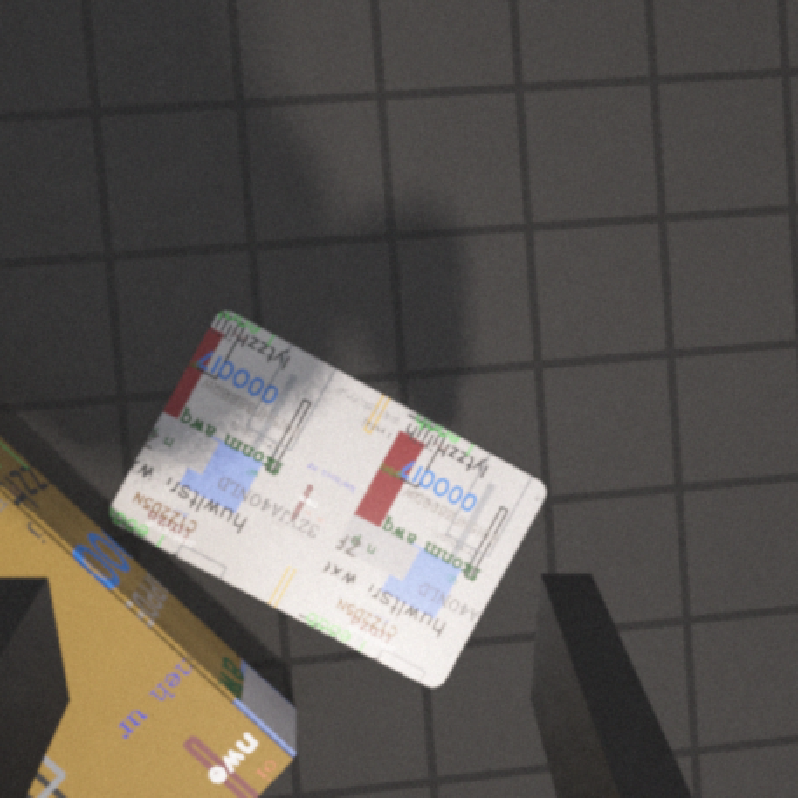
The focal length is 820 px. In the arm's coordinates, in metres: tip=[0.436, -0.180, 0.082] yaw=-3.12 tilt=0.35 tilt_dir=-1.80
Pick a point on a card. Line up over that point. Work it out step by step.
Card: at (327, 500)
Going straight down, the gripper lands at: (294, 533)
Error right in the picture ≈ 0.008 m
Error up in the picture ≈ 0.007 m
Picture right, in the arm's axes = (cos(yaw), sin(yaw)) = (cos(-3.12), sin(-3.12)) = (-1.000, -0.022)
Picture up, in the arm's axes = (-sin(yaw), cos(yaw)) = (0.022, -1.000)
Move = error right · picture right + error up · picture up = 0.008 · (-1.000, -0.022) + 0.007 · (0.022, -1.000) = (-0.008, -0.007) m
Target = tip + move = (0.436, -0.180) + (-0.008, -0.007) = (0.428, -0.187) m
Distance to move = √((-0.008)² + (-0.007)²) = 0.011 m
Lined up before the move (within 0.02 m)? 0.011 < 0.02, so yes
